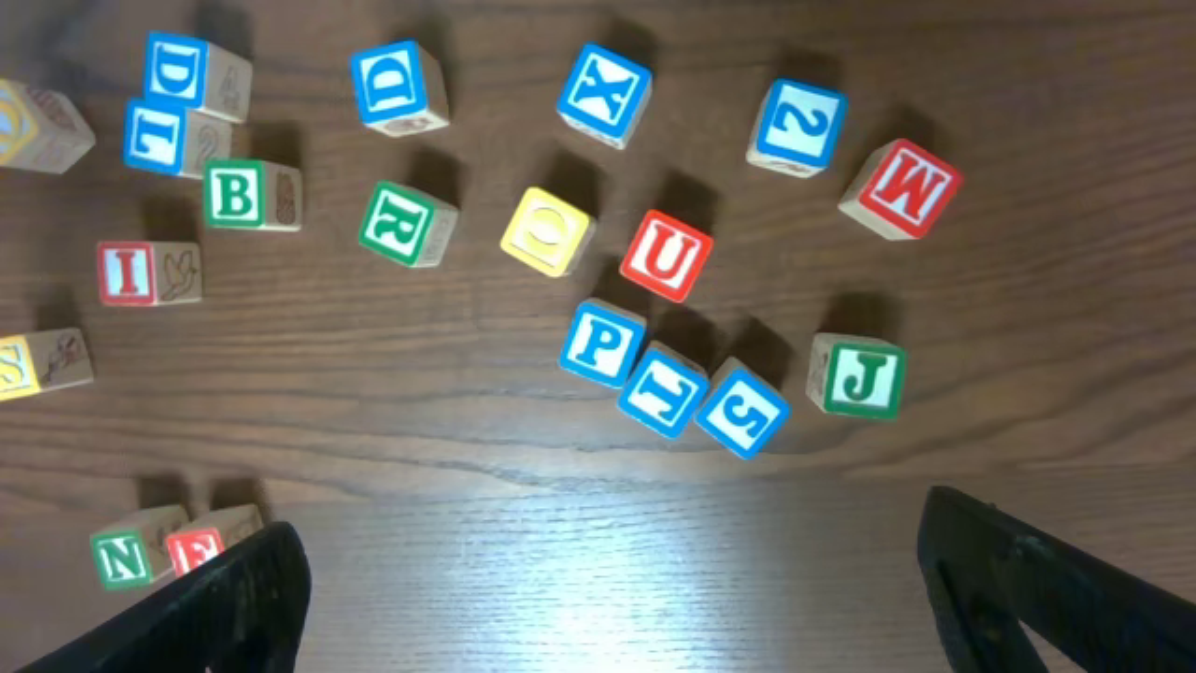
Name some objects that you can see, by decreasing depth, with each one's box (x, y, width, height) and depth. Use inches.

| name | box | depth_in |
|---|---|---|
| green letter block | [92, 533, 63, 58] | 12.1 |
| yellow letter block | [0, 329, 93, 73] | 11.8 |
| red letter block | [97, 241, 105, 66] | 11.3 |
| blue letter block | [123, 101, 66, 75] | 10.8 |
| green letter block | [204, 159, 61, 69] | 10.8 |
| blue letter block | [144, 32, 108, 91] | 10.6 |
| green letter block | [359, 181, 99, 86] | 10.4 |
| blue letter block | [559, 299, 88, 90] | 10.3 |
| blue letter block | [617, 342, 91, 97] | 10.2 |
| yellow letter block | [501, 187, 93, 90] | 10.1 |
| blue letter block | [349, 41, 99, 95] | 10.1 |
| blue letter block | [695, 359, 95, 101] | 10.1 |
| red letter block | [620, 209, 94, 94] | 9.9 |
| green letter block | [807, 333, 99, 86] | 9.8 |
| blue letter block | [557, 45, 95, 105] | 9.7 |
| blue letter block | [748, 80, 100, 98] | 9.5 |
| red letter block | [839, 140, 123, 99] | 9.4 |

